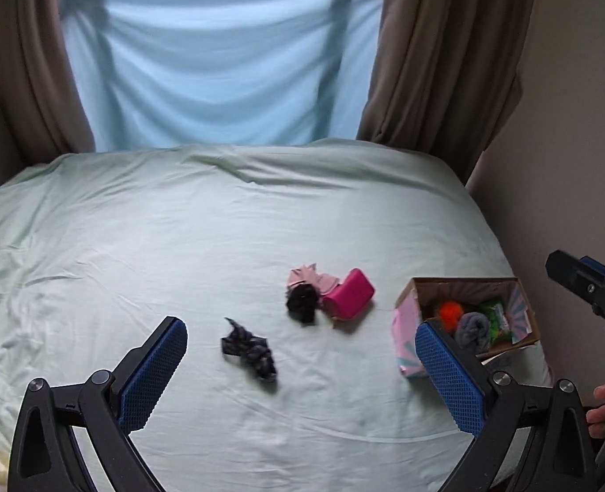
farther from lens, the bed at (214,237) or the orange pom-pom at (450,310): the bed
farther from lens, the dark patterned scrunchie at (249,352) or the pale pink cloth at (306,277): the pale pink cloth
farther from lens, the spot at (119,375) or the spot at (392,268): the spot at (392,268)
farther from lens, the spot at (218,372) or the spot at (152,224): the spot at (152,224)
